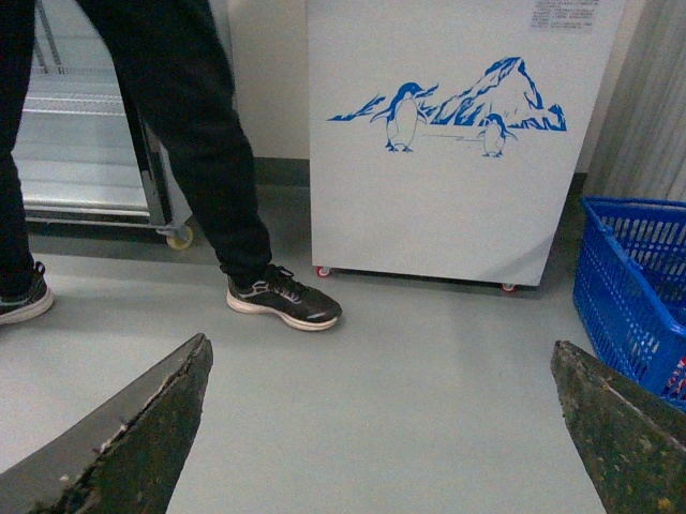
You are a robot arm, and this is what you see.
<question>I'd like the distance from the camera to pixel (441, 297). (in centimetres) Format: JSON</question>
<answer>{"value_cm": 100.6}</answer>
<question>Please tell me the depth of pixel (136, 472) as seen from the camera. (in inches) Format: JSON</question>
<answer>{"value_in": 2.8}</answer>
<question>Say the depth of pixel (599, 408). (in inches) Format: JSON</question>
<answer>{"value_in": 3.3}</answer>
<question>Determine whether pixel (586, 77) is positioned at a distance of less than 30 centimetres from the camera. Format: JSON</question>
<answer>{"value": false}</answer>
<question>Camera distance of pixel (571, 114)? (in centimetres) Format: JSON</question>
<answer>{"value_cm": 76.5}</answer>
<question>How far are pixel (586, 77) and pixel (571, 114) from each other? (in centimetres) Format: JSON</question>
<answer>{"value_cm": 6.2}</answer>
